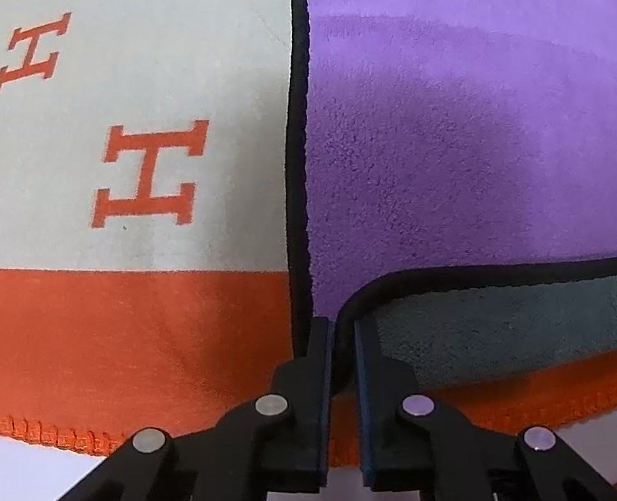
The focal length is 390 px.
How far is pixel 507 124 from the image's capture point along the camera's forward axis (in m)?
0.154

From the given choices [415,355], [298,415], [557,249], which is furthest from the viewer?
[557,249]

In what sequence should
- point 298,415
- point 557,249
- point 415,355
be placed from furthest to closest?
1. point 557,249
2. point 415,355
3. point 298,415

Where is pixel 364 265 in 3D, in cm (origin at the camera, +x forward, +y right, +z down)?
(14.4, 2.0, 0.6)

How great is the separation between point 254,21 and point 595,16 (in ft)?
0.712

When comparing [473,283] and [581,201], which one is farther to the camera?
[581,201]

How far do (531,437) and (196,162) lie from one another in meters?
0.145

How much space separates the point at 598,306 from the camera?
133 mm

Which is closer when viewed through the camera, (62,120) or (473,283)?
(473,283)

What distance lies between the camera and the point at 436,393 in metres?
0.140

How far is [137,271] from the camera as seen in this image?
145mm

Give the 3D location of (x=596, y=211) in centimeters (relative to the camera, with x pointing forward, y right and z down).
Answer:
(15.1, 13.8, -1.7)

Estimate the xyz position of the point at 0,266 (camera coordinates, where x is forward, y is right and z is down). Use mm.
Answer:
(142, -145, 10)

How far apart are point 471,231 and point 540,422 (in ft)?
0.310

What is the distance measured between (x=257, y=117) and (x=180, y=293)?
0.077 metres

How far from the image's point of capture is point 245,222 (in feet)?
0.488

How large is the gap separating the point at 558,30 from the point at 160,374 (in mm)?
266

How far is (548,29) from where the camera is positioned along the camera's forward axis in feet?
0.538

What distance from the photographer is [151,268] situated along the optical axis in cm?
14.5

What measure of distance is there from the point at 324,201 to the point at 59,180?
0.389 feet

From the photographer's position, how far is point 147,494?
5.3 cm

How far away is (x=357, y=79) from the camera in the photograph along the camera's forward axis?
15.4 cm

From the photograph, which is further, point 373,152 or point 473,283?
point 373,152
